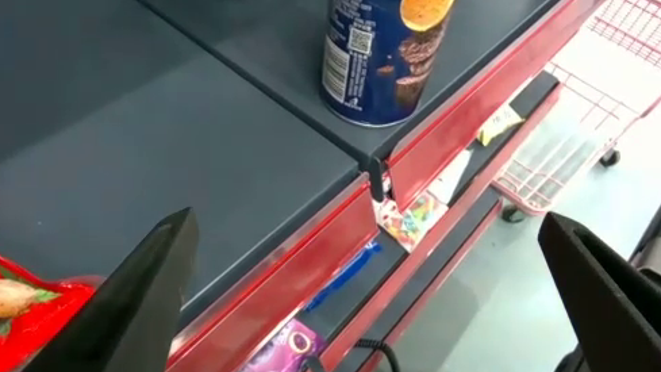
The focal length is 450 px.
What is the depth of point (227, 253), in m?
0.222
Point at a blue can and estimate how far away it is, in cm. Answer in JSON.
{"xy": [385, 27], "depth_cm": 22.5}
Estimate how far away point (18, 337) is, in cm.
18.1
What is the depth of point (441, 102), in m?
0.305
